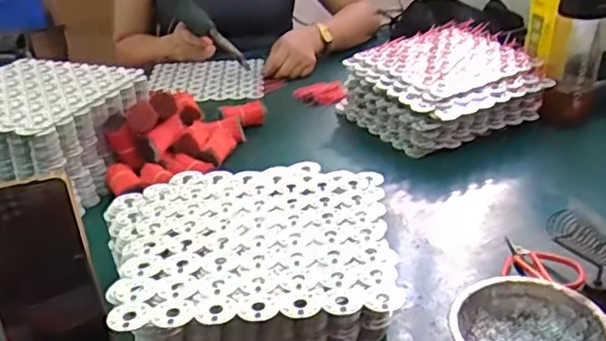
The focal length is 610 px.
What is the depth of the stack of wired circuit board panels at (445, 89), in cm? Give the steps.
Endpoints: (345, 118), (535, 60)
Physical size: about 30.8 cm
Apparent size = sqrt((535 - 345)^2 + (118 - 60)^2) = 199 px
Distance from the camera = focal length * physical size / apparent size = 610 * 30.8 / 199 = 94.4 cm
